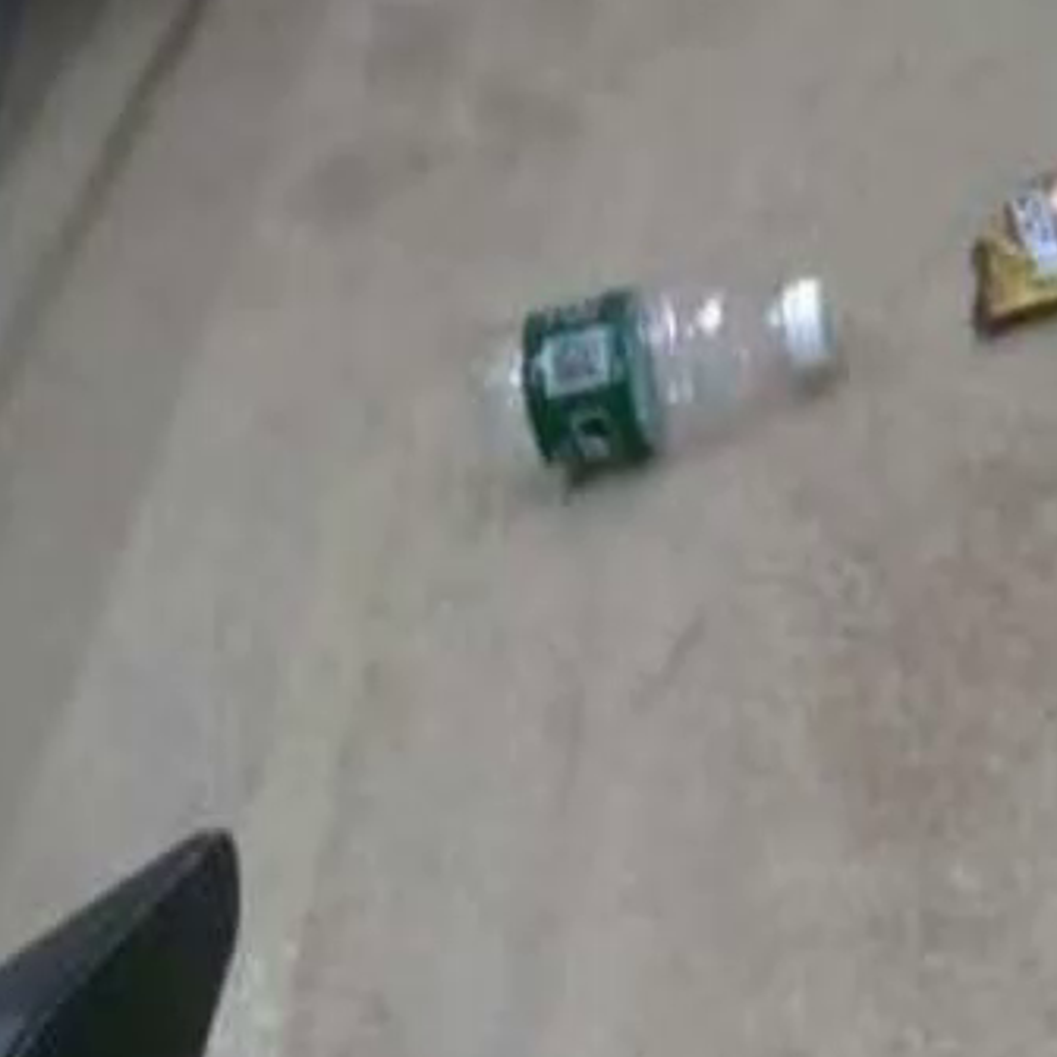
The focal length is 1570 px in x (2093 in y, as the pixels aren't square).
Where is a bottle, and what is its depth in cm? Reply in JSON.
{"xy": [615, 382], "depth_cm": 74.3}
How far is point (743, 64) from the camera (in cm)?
100.5
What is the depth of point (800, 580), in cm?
68.4
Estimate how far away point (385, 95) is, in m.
1.164
